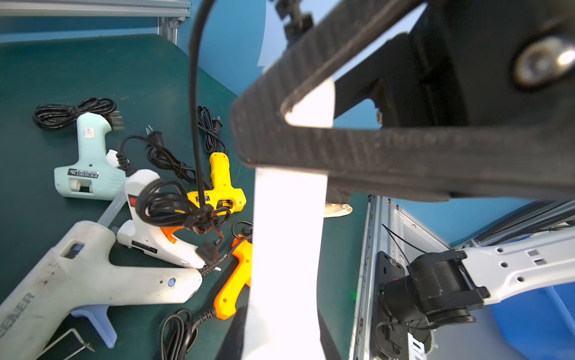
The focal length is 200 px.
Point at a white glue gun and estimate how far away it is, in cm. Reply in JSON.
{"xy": [75, 278], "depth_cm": 17.8}
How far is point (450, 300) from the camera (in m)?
0.261
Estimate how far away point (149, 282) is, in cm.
21.0
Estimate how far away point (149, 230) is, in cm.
22.0
